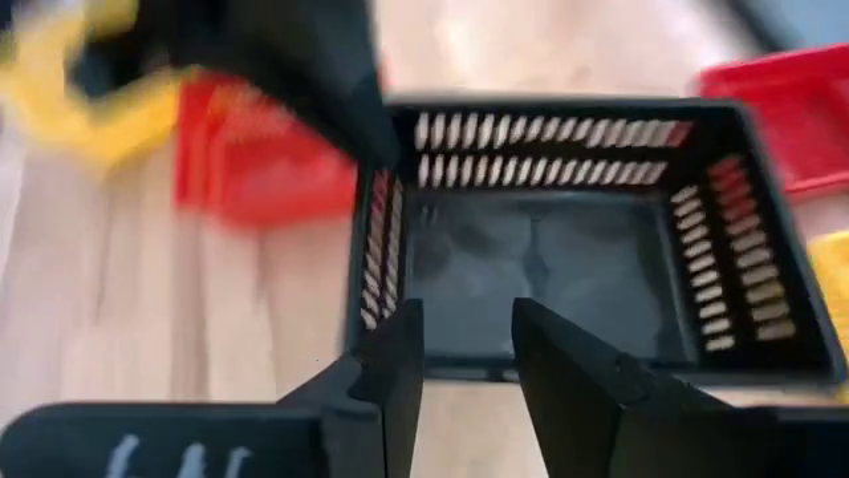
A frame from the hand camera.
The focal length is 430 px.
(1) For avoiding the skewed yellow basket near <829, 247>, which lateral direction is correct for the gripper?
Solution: left
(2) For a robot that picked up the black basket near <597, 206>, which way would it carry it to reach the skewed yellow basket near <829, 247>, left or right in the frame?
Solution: right
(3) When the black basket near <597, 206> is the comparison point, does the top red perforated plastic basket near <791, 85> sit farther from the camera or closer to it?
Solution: farther
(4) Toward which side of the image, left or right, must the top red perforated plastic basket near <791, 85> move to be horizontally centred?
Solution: left
